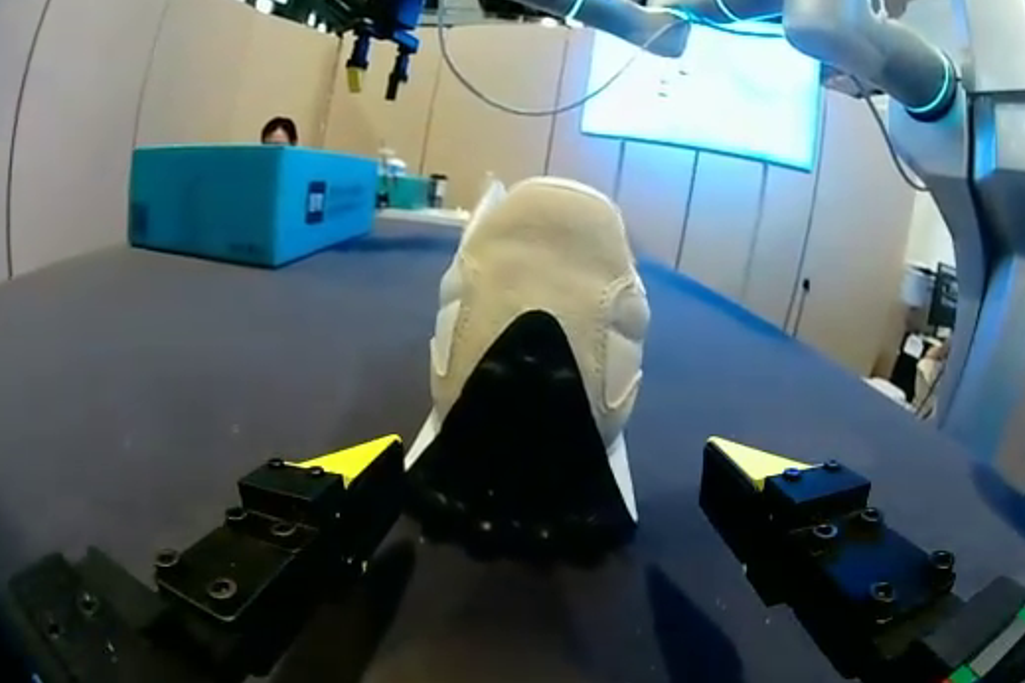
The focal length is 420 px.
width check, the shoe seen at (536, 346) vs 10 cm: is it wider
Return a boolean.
False
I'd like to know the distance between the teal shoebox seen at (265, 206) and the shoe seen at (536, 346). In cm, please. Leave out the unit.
43.1
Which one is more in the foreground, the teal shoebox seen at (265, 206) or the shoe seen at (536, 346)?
shoe
